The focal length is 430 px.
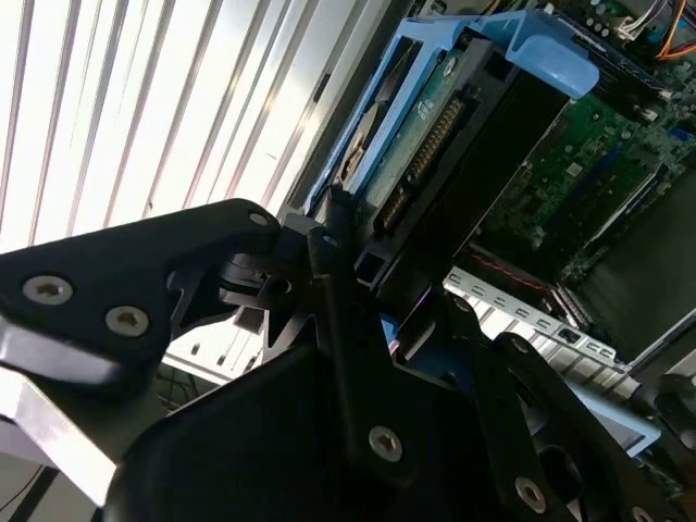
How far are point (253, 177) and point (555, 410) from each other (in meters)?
0.436

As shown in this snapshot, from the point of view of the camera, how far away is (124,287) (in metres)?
0.074

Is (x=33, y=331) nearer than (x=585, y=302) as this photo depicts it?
Yes

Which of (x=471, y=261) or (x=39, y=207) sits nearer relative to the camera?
(x=471, y=261)

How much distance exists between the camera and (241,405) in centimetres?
6.7

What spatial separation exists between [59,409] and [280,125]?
43.2 centimetres

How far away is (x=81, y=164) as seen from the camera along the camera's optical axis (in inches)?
19.21

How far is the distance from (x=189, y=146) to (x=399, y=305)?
41.1 cm

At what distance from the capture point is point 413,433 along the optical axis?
69mm

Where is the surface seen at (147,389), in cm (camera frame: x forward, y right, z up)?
(6.8, -3.2, -2.1)

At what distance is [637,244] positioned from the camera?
0.465 metres

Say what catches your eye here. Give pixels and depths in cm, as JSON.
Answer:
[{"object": "disk", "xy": [435, 131], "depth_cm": 11.8}]

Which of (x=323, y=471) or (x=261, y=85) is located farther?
(x=261, y=85)

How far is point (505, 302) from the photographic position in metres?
0.348

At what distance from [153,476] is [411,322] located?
92 millimetres

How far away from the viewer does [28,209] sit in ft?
1.699

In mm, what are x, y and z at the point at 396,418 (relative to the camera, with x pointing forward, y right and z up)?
(70, 8, -26)

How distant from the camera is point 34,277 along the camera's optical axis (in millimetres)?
67
